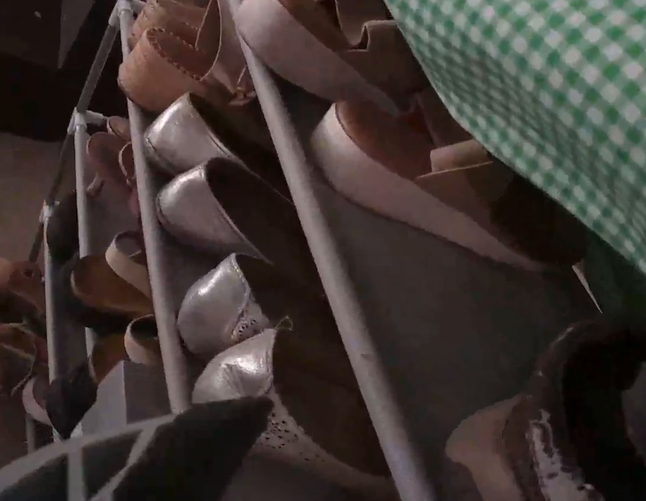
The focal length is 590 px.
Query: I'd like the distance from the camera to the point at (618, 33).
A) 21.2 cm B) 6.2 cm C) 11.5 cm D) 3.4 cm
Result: C
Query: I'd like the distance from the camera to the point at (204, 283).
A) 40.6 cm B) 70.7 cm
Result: A
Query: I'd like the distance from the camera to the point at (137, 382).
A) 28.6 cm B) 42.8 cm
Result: B
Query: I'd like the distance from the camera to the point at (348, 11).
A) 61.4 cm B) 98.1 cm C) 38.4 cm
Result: C
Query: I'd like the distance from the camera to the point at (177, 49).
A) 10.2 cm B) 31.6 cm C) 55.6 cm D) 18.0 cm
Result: C
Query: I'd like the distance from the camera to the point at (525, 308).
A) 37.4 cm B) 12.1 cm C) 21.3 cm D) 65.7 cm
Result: A
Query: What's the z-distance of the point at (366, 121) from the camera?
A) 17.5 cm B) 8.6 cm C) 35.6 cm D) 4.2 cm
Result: C
